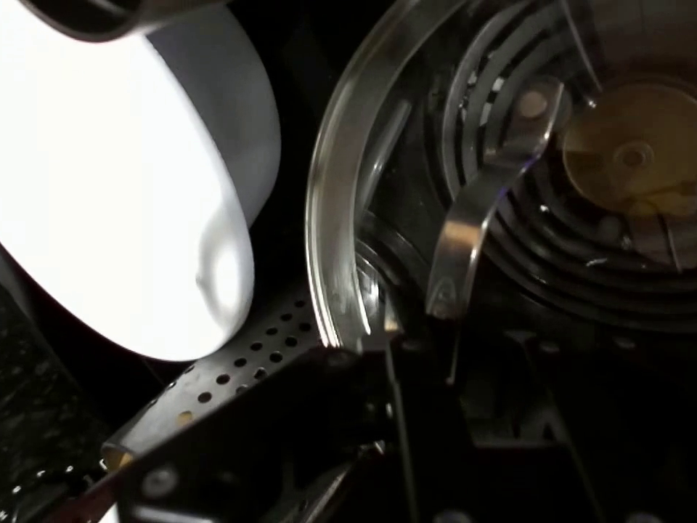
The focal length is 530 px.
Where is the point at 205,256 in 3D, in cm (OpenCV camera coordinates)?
(-7.5, -0.2, 27.7)

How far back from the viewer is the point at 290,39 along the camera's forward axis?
1.079ft

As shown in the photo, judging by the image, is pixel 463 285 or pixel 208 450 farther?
pixel 463 285

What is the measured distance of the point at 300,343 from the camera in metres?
0.334

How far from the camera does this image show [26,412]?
411 millimetres

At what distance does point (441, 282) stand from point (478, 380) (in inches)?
1.25

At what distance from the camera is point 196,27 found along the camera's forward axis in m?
0.280

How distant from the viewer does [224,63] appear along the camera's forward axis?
293 mm

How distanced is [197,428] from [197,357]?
254 mm

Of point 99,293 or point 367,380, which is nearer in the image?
point 367,380

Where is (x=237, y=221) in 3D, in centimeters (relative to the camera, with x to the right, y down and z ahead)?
(-5.4, -2.0, 25.6)

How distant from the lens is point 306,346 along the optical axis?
0.332 metres

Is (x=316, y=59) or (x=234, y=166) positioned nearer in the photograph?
(x=234, y=166)

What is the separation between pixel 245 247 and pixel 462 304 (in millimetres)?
144

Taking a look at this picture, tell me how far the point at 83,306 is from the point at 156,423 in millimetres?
171

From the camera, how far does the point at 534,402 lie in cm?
10.6

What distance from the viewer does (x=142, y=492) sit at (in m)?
0.080
